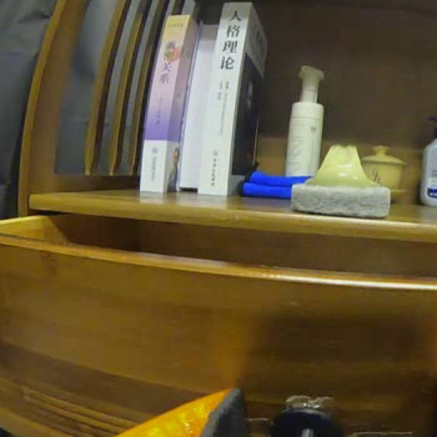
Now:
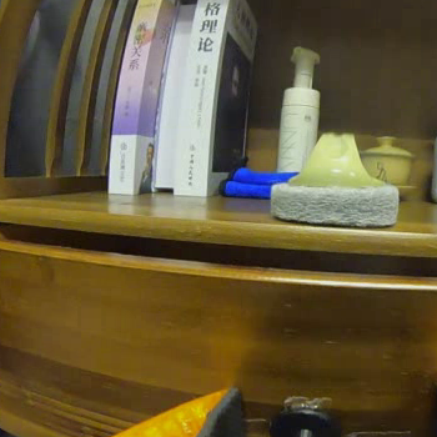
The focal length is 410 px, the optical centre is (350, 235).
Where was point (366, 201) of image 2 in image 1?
[366, 198]
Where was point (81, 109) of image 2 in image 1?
[116, 115]
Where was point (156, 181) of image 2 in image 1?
[181, 182]
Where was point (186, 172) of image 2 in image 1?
[209, 174]
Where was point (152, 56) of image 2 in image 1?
[180, 71]
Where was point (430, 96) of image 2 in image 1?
[420, 111]
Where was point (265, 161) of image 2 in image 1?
[274, 166]
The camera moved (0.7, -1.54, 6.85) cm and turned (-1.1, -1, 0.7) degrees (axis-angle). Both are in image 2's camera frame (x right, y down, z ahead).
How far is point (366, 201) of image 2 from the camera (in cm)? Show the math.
Same point in image 1: (366, 198)
Lens distortion: too large to triangulate
Depth ≈ 21.9 cm
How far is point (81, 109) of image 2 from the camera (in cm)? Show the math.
Same point in image 1: (116, 115)
Lens distortion: too large to triangulate
Depth ≈ 33.4 cm
